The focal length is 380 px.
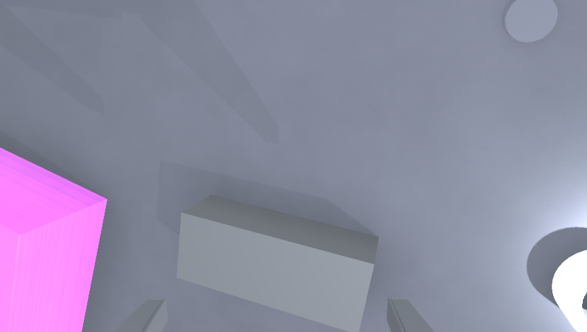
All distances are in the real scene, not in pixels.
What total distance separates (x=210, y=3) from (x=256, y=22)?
0.034 m

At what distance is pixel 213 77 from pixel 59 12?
0.422 feet

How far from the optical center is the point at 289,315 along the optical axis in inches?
10.93

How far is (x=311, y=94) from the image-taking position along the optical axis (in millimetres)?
237

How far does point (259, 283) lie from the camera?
0.233 meters

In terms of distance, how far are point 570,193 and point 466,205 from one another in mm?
53

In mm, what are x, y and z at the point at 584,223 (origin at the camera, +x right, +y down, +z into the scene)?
(162, 32, 211)

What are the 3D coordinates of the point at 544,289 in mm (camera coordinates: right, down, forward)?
(148, 73, 225)

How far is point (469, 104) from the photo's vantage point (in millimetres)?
214

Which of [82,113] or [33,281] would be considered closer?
[33,281]

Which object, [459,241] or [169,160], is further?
[169,160]

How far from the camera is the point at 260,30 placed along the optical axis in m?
0.237

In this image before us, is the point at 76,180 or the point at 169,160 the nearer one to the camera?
the point at 169,160

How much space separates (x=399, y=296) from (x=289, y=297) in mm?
75

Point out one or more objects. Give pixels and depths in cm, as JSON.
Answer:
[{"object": "coin", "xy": [530, 19], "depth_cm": 19.5}, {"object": "block", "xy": [277, 260], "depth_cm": 22.6}]

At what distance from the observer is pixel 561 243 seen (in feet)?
0.711

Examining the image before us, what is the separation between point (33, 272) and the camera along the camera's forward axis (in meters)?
0.255

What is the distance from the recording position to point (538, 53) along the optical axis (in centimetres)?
20.0
